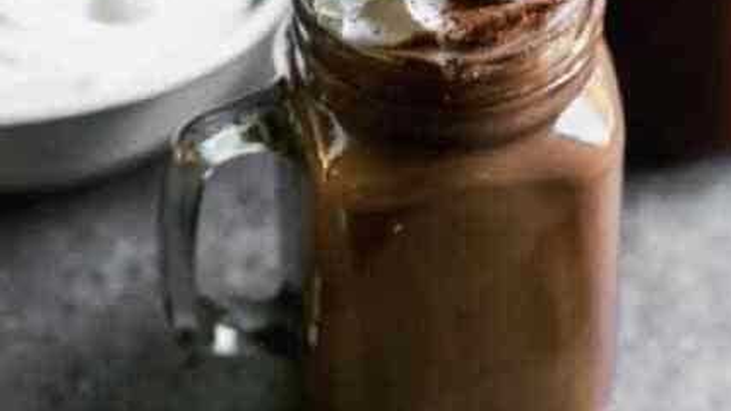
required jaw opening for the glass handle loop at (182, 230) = 3.5 centimeters.
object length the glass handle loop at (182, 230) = 6.3 centimeters.
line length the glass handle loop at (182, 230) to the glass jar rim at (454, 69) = 11.0 centimeters.
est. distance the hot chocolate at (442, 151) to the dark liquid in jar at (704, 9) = 13.5 centimeters.
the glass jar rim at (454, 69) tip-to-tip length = 6.7 centimeters.
